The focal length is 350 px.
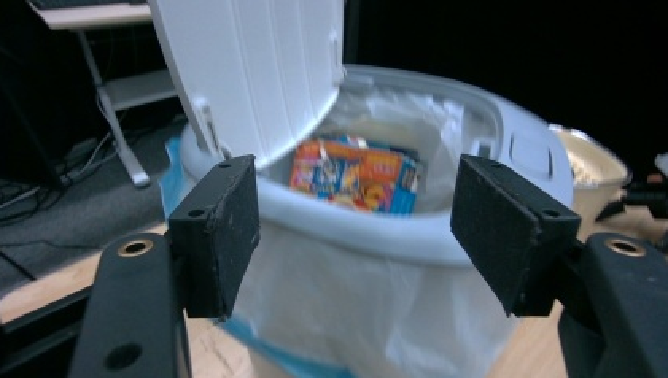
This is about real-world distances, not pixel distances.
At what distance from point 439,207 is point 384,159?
5.8 centimetres

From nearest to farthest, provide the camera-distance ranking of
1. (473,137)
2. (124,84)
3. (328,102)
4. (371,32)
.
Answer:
(473,137), (328,102), (371,32), (124,84)

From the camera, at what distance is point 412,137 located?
278mm

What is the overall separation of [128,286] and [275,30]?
0.18 metres

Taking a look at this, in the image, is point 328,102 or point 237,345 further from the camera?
point 237,345

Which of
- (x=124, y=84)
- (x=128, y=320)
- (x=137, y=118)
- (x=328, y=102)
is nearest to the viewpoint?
(x=128, y=320)

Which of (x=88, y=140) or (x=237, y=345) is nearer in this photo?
(x=237, y=345)

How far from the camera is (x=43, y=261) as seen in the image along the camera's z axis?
1.26 metres

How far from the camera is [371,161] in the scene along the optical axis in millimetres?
277

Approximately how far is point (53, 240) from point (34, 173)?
28.5 cm

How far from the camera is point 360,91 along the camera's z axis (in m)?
0.28

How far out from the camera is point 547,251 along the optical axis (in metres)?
0.07

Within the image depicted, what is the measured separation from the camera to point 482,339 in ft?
0.53

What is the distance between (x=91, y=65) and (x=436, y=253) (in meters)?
1.93

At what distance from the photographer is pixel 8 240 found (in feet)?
4.40

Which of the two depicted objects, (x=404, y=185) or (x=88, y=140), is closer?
(x=404, y=185)

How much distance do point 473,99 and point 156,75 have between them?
2.01 metres

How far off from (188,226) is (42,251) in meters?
1.65

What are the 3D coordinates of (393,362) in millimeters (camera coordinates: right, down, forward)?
(26, 77, 151)

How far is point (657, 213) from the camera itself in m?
0.47

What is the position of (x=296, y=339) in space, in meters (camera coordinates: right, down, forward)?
(-0.019, 0.075, 0.172)

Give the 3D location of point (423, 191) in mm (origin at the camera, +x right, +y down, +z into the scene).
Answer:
(73, 2, 283)

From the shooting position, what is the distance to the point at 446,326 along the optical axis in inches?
5.80
